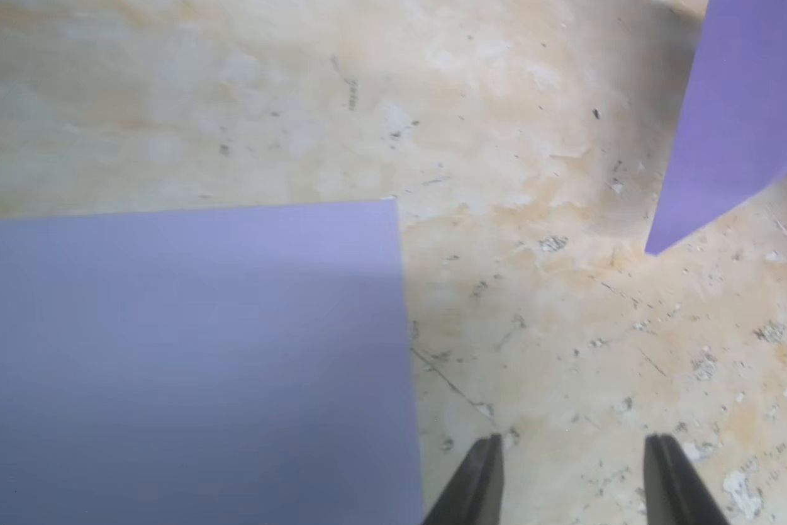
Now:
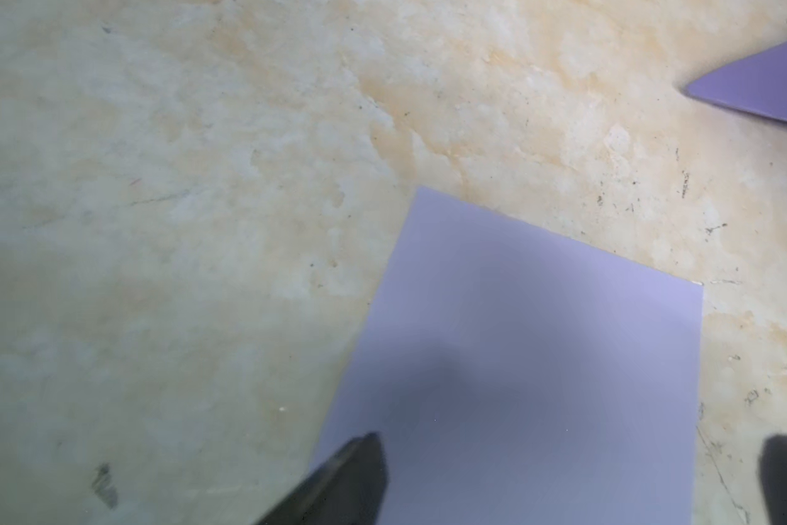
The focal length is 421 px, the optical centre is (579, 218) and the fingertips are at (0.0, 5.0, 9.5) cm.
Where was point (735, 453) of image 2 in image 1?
[465, 354]
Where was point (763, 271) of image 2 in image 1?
[475, 156]
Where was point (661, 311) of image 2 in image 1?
[336, 250]
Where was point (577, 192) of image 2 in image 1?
[192, 150]
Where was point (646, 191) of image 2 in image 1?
[295, 118]
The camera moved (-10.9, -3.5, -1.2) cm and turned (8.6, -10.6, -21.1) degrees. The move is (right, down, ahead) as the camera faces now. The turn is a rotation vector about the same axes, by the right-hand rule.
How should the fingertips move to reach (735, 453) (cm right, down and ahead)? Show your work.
Match in image 1: (465, 354)
Lens distortion: small
Corrected for the turn = (465, 354) rotated by (-8.6, 10.6, 21.1) degrees = (487, 381)
Shift in x = 487 - 735 = -248 px
Pixels from centre = 487 - 579 = -92 px
Depth = (focal length * move right - pixels from centre * move ahead) / shift = (421 * (-10.9) - (-92) * (-1.2)) / (-248) = (-4588.9 - 110.4) / (-248) = -4699.3 / (-248) = 18.9 cm
Right of the camera ~ 7.0 cm
Down from the camera ~ 9.8 cm
Offset = (right, down, depth) - fingertips = (7.0, 9.8, 18.9) - (0.0, 5.0, 9.5) = (7.0, 4.8, 9.4) cm
Between the fingers? no
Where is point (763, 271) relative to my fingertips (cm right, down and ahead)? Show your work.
Match in image 1: (475, 156)
Lens distortion: small
Corrected for the turn = (475, 156) rotated by (-8.6, 10.6, 21.1) degrees = (571, 201)
Shift in x = 571 - 763 = -192 px
Pixels from centre = 571 - 579 = -8 px
Depth = (focal length * move right - pixels from centre * move ahead) / shift = (421 * (-10.9) - (-8) * (-1.2)) / (-192) = (-4588.9 - 9.6) / (-192) = -4598.5 / (-192) = 24.0 cm
Right of the camera ~ 10.5 cm
Down from the camera ~ 2.8 cm
Offset = (right, down, depth) - fingertips = (10.5, 2.8, 24.0) - (0.0, 5.0, 9.5) = (10.5, -2.2, 14.5) cm
Between the fingers? no
